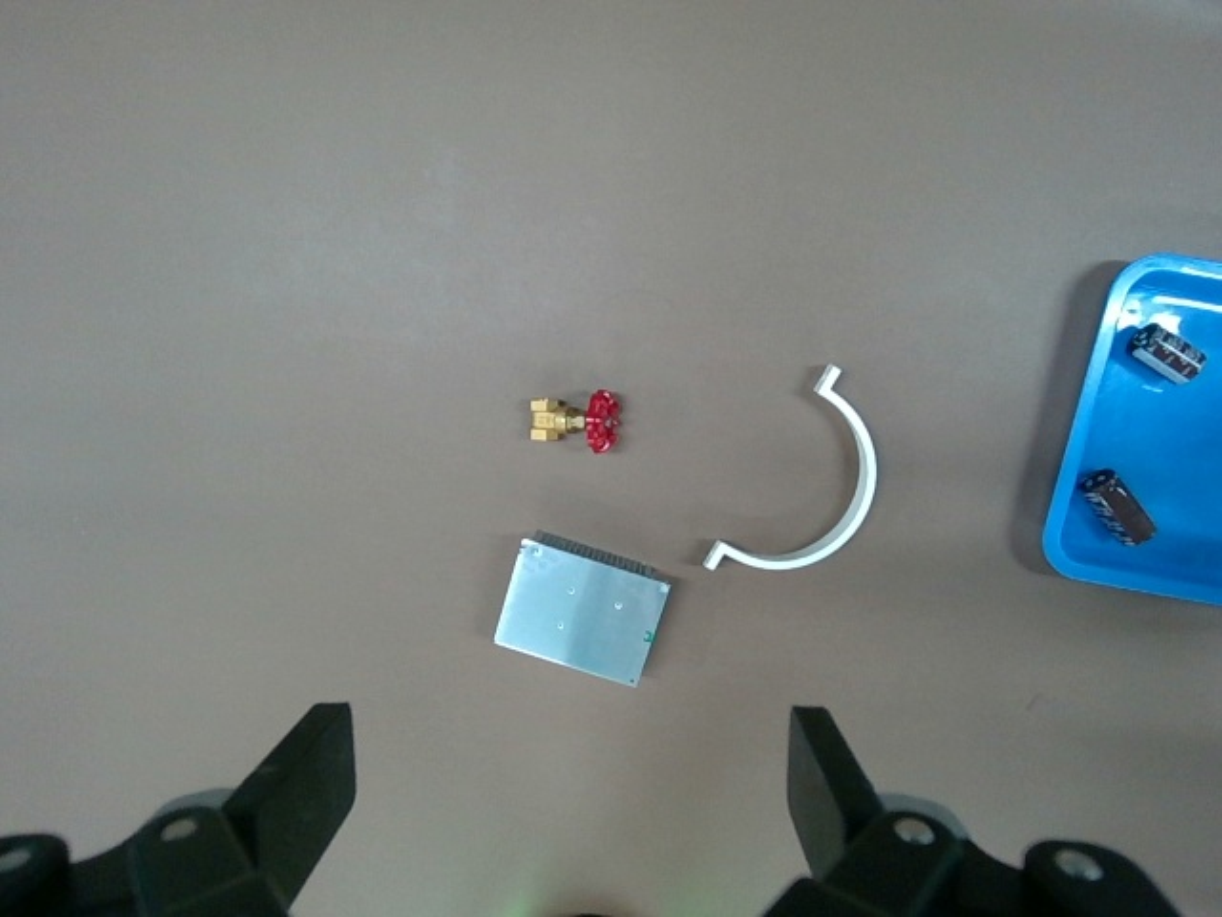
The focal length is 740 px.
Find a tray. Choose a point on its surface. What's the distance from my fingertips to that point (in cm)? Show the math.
Where the fingertips would meet: pixel (570, 746), depth ≈ 16.4 cm
Tray: pixel (1152, 428), depth ≈ 60.7 cm
Ahead = object depth − fingertip depth = 60.7 − 16.4 = 44.3 cm
Right of the fingertips ≈ 45.3 cm
Down from the fingertips ≈ -9.4 cm
Distance = √(ahead² + right² + down²) = √(44.3² + 45.3² + (-9.4)²) = 64.1 cm
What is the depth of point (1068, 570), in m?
0.603
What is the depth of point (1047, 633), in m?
0.641
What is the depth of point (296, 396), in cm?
65.3
